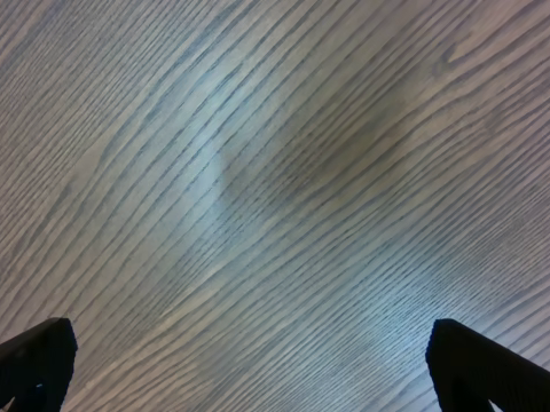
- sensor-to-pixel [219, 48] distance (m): 0.24
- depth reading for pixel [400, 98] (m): 0.25
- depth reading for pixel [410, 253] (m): 0.27
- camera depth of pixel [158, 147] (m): 0.26
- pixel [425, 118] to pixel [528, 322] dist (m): 0.17
